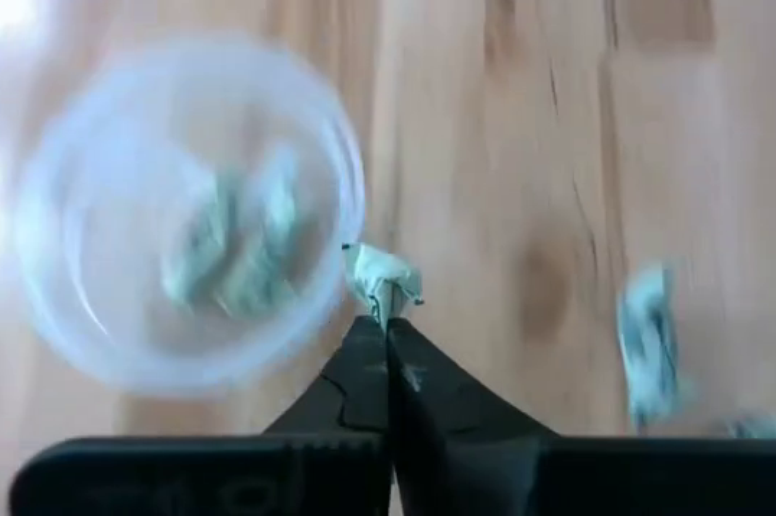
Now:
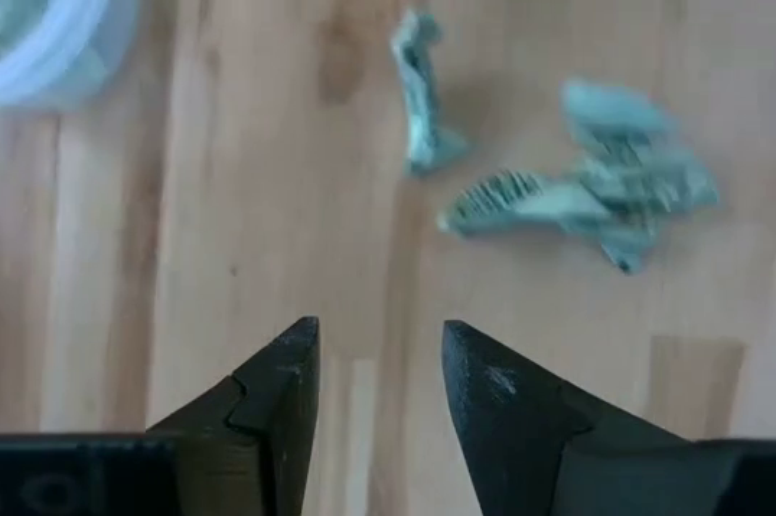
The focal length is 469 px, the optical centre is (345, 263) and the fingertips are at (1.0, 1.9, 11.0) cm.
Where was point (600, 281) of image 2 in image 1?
out of view
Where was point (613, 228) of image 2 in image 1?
out of view
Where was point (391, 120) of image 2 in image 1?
[605, 361]
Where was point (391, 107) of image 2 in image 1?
[604, 347]
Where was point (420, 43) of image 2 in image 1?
[664, 302]
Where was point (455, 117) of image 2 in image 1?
[688, 363]
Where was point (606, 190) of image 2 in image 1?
out of view
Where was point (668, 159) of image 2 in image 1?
out of view
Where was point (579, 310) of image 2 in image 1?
out of view
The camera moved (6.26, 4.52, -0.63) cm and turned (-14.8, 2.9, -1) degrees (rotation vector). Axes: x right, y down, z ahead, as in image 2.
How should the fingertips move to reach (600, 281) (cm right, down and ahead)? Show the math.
Match in image 1: out of view, so can't triangulate
Depth by eye ≈ 16.3 cm
Right of the camera = (x - centre x) * depth / focal length = (600 - 345) * 16.3 / 469 = 8.9 cm
Down from the camera = (y - centre y) * depth / focal length = (281 - 263) * 16.3 / 469 = 0.6 cm
Offset = (right, down, depth) - fingertips = (8.9, 0.6, 16.3) - (1.0, 1.9, 11.0) = (7.9, -1.3, 5.3) cm
Between the fingers? no
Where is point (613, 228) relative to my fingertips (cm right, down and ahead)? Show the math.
Match in image 1: out of view, so can't triangulate
Depth by eye ≈ 15.0 cm
Right of the camera = (x - centre x) * depth / focal length = (613 - 345) * 15.0 / 469 = 8.6 cm
Down from the camera = (y - centre y) * depth / focal length = (228 - 263) * 15.0 / 469 = -1.1 cm
Offset = (right, down, depth) - fingertips = (8.6, -1.1, 15.0) - (1.0, 1.9, 11.0) = (7.6, -3.0, 4.0) cm
Between the fingers? no
